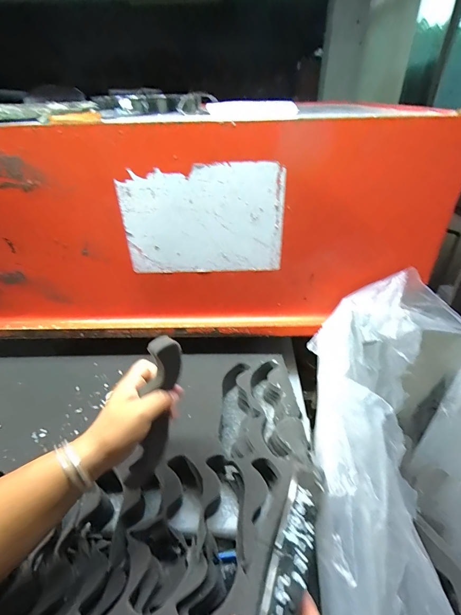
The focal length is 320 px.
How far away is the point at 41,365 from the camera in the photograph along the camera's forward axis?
0.620 meters

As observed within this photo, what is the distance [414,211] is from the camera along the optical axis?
496mm

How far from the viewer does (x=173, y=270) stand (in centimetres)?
55.6

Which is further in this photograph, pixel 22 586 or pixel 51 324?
pixel 51 324

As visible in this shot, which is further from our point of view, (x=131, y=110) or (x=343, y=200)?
(x=131, y=110)

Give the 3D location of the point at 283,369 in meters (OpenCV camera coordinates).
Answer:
(0.098, 0.115, 0.603)

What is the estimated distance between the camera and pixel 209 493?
0.427 metres

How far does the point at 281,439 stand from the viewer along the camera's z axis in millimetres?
483

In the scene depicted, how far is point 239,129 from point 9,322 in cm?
52.2

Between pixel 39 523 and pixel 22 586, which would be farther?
pixel 22 586

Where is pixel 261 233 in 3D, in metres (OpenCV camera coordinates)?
(0.050, -0.118, 0.519)

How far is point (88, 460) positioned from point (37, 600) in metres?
0.173

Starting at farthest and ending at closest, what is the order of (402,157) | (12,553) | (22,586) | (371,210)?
(371,210) → (402,157) → (22,586) → (12,553)

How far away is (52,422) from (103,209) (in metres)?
0.343

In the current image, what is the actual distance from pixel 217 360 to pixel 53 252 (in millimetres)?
342

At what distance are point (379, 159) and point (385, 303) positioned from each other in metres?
0.207

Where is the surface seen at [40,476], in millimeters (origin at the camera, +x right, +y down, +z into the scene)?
(-190, 169, 325)

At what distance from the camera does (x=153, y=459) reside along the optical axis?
418 millimetres

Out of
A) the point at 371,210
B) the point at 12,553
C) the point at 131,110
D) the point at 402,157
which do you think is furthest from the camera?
the point at 131,110

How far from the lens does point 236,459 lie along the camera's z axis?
46.3 centimetres

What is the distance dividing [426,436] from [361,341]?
0.215m

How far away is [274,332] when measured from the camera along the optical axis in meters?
0.600

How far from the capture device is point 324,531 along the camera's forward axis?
357 millimetres
